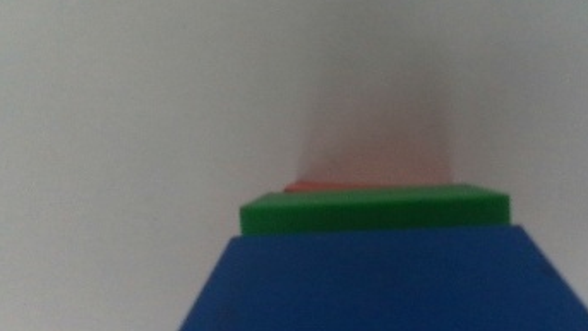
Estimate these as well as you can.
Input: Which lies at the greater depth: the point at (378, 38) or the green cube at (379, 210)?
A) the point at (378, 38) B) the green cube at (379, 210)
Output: A
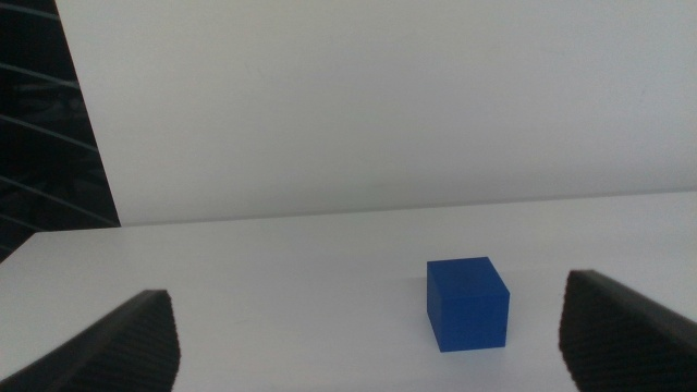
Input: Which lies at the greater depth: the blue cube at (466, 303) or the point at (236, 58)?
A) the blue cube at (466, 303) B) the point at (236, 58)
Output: B
